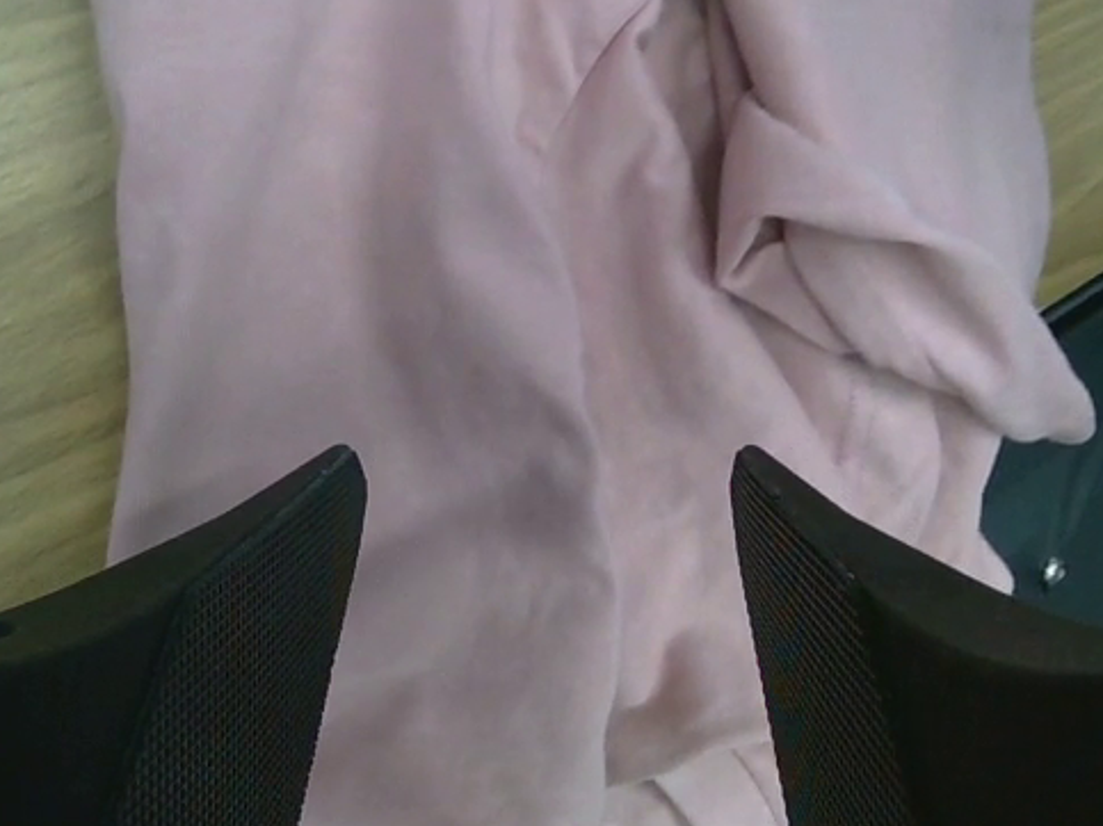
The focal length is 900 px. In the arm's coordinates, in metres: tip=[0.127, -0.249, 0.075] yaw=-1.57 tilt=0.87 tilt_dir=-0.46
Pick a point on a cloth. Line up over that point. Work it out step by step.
Cloth: at (585, 147)
Where the gripper would land: (444, 421)
Error right in the image ≈ 0.040 m
Error up in the image ≈ 0.061 m
Image right, in the arm's axes = (cos(yaw), sin(yaw)) = (cos(-1.57), sin(-1.57)) = (0.001, -1.000)
Image up, in the arm's axes = (-sin(yaw), cos(yaw)) = (1.000, 0.001)
Move = error right × image right + error up × image up = 0.040 × (0.001, -1.000) + 0.061 × (1.000, 0.001) = (0.061, -0.040) m
Target = tip + move = (0.127, -0.249) + (0.061, -0.040) = (0.188, -0.289) m
Distance to move = √(0.061² + (-0.040)²) = 0.073 m
Already lined up (within 0.02 m)? 0.073 ≥ 0.02, so no
